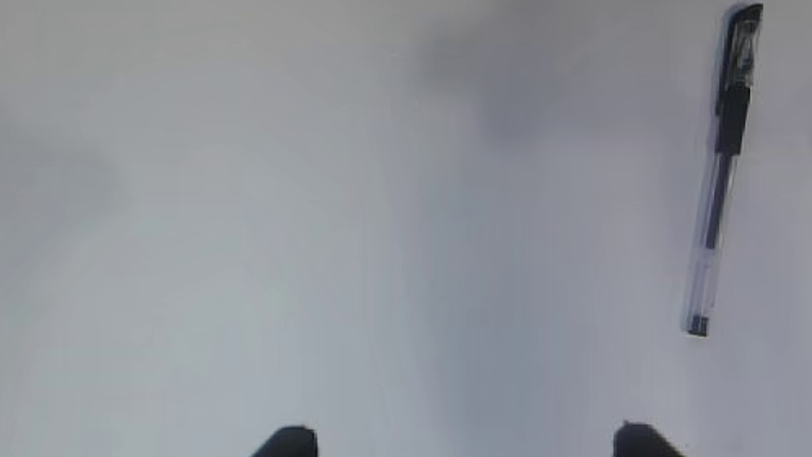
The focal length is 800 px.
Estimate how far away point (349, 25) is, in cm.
34.1
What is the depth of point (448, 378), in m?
0.348
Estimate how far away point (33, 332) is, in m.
0.322
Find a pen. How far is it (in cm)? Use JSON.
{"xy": [746, 23], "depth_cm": 36.1}
